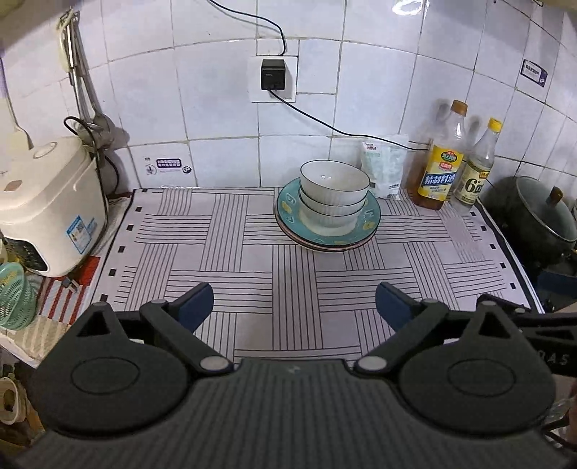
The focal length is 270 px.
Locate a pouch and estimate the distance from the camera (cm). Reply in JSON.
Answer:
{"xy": [384, 170], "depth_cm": 54.1}

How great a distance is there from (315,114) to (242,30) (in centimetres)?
22.4

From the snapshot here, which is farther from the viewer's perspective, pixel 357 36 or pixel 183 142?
pixel 183 142

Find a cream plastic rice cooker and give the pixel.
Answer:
(51, 206)

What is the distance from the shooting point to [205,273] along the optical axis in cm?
44.2

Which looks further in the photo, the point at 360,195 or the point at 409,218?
the point at 409,218

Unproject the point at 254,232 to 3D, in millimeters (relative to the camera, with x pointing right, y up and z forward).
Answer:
(-71, -5, 514)

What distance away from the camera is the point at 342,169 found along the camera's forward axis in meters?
0.499

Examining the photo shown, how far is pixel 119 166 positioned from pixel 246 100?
1.160ft

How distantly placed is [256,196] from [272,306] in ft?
0.892

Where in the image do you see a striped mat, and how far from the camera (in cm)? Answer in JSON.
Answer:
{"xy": [252, 274], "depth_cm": 44.6}

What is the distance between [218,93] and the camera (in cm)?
46.2

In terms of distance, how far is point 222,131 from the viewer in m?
0.523

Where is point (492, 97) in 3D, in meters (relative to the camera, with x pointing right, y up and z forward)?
(0.475, 0.314, 0.449)

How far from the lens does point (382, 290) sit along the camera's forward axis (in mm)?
127

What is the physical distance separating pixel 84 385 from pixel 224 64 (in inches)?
20.32

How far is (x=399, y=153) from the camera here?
1.749 feet

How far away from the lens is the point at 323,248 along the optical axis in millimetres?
460

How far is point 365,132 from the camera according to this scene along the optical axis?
0.536 metres

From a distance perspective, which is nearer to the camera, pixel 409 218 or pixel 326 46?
pixel 326 46
